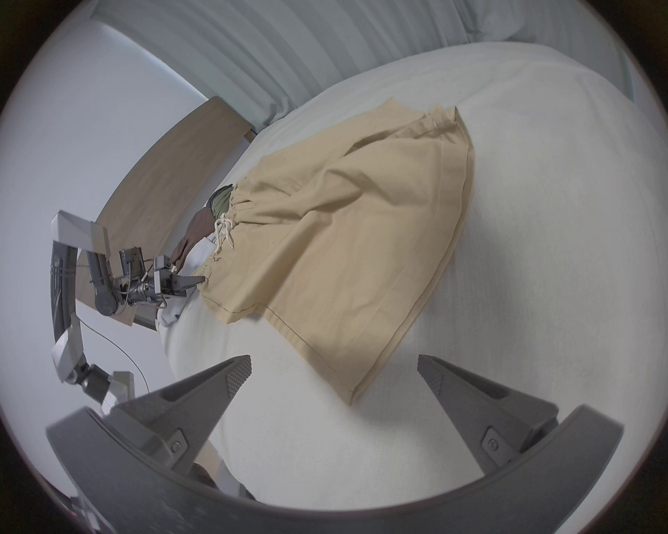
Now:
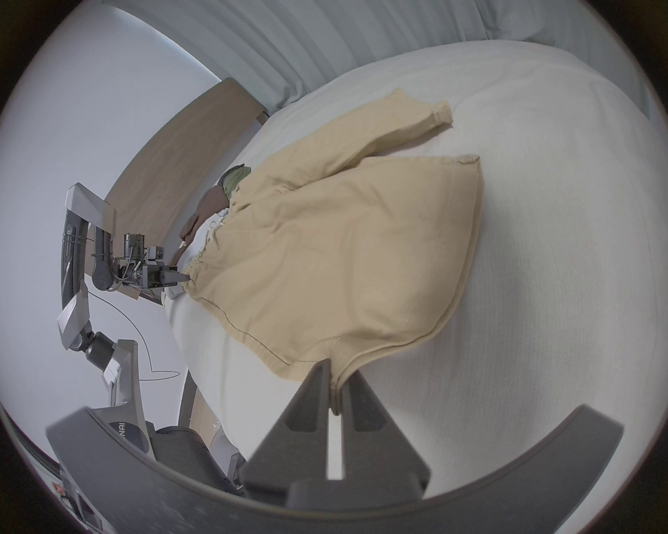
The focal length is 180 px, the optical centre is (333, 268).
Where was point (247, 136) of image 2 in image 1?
[235, 155]
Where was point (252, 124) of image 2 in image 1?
[240, 143]
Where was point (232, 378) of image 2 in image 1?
[230, 414]
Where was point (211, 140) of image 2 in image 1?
[199, 161]
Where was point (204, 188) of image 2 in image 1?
[194, 209]
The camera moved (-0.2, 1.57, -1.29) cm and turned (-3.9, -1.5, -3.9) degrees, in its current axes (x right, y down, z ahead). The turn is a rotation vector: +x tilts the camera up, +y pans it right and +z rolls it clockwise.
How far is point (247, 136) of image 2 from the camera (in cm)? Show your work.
Same point in image 1: (235, 155)
Lens distortion: too large to triangulate
Estimated depth ≈ 101.1 cm
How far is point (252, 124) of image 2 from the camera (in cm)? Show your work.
Same point in image 1: (240, 143)
Lens distortion: too large to triangulate
Estimated depth ≈ 102.2 cm
